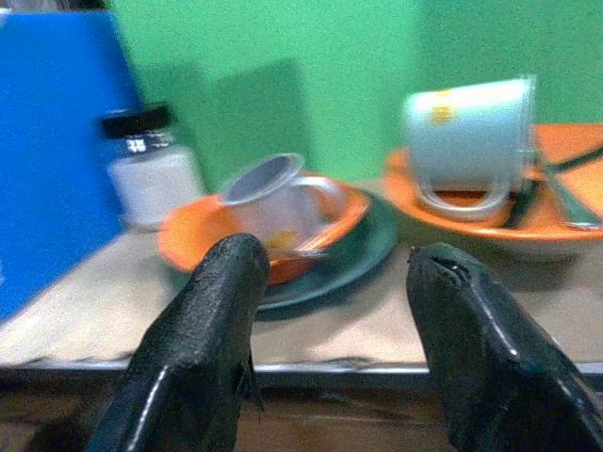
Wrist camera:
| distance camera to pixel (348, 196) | 34.8 centimeters |
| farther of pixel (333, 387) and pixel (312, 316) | pixel (312, 316) |
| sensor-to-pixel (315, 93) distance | 48.8 centimeters |
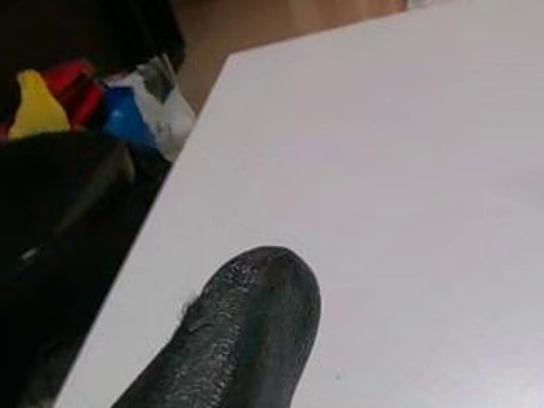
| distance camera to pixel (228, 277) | 8.9 centimeters |
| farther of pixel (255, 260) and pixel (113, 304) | pixel (113, 304) |
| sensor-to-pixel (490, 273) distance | 31.5 centimeters |
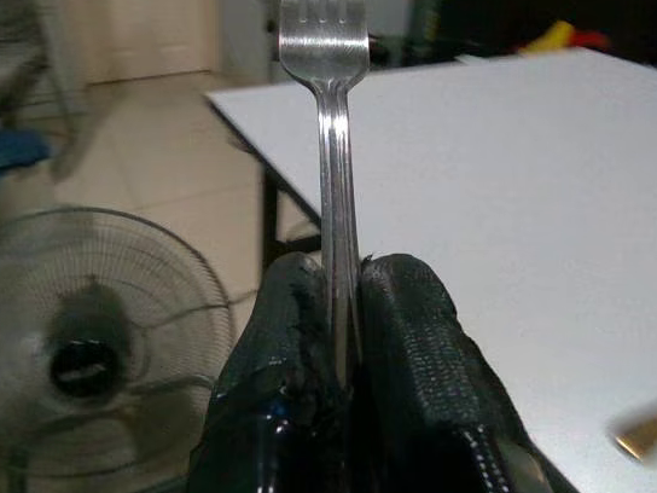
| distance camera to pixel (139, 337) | 73.2 centimeters |
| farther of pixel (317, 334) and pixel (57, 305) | pixel (57, 305) |
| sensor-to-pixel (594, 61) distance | 86.7 centimeters |
